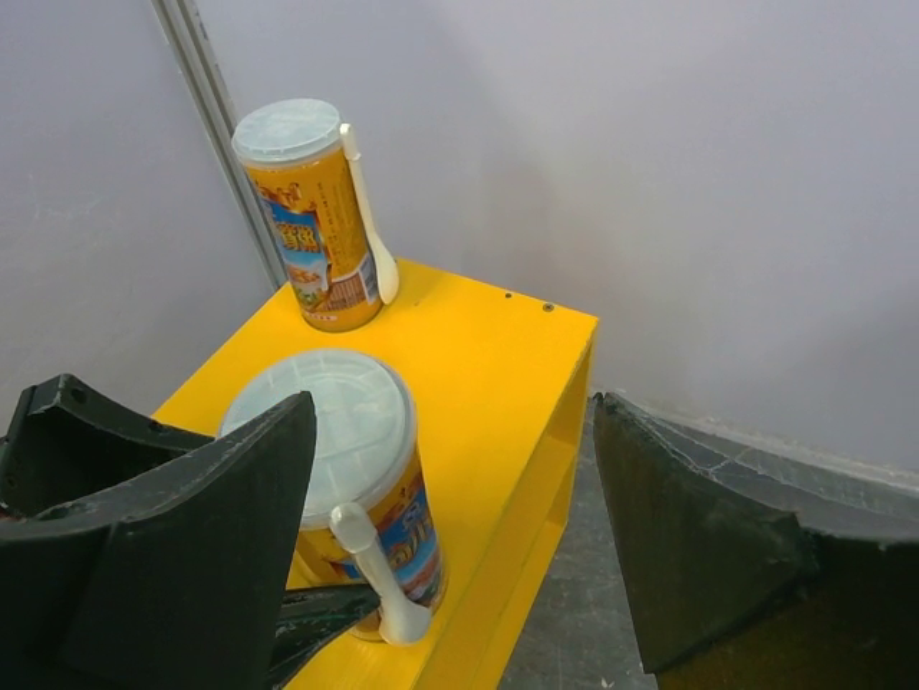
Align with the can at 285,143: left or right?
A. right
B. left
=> B
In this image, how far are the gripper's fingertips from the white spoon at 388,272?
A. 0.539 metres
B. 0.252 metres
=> B
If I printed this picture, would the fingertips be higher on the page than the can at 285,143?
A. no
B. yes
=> A
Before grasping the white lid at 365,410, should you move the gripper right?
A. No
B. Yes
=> A
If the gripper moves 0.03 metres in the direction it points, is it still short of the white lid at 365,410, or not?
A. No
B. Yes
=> A
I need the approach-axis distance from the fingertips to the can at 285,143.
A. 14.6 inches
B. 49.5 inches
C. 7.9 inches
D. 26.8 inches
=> C
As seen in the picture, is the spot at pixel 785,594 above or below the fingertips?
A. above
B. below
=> B
